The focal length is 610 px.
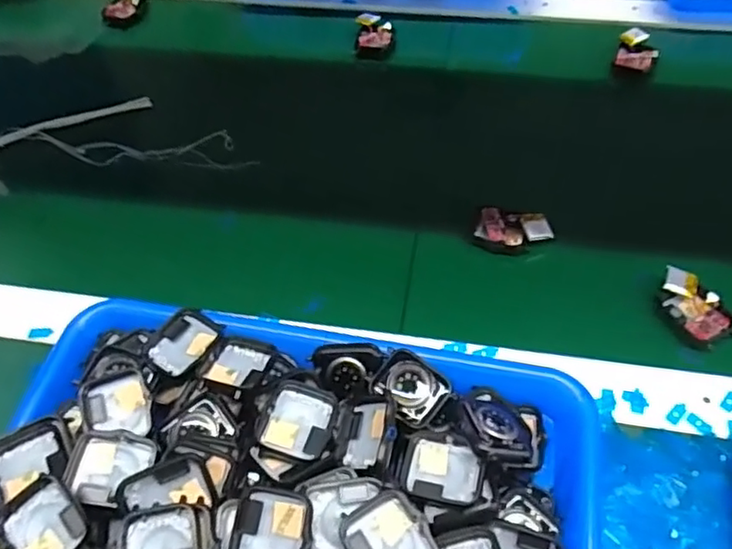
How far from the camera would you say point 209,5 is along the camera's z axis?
0.661 metres

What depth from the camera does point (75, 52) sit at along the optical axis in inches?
29.99

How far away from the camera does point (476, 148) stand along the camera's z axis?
0.753 m

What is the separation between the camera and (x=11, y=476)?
1.068ft

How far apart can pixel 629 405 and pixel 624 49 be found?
365 millimetres

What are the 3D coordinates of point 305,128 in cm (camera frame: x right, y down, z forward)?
(-7.3, -17.6, 73.2)

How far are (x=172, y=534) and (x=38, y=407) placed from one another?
0.135 meters

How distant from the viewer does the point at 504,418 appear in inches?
13.18

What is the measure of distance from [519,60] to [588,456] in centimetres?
41.5

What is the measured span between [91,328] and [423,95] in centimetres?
49.7

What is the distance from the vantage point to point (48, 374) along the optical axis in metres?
0.373

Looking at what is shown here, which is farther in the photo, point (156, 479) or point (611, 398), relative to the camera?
point (611, 398)

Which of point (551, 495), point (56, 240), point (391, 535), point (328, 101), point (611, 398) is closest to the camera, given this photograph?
point (391, 535)

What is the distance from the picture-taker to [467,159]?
761mm

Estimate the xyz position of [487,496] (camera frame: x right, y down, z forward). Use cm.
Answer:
(6.4, 11.6, 31.5)

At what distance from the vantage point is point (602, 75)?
22.74 inches

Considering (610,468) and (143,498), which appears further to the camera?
(610,468)

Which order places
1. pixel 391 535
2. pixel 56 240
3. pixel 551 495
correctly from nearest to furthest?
pixel 391 535 < pixel 551 495 < pixel 56 240

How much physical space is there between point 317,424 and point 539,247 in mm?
218

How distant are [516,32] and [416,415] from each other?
44.3 cm

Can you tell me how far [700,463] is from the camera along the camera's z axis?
348 mm

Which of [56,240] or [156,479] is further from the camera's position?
[56,240]

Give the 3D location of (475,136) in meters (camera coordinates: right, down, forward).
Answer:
(0.135, -0.171, 0.747)
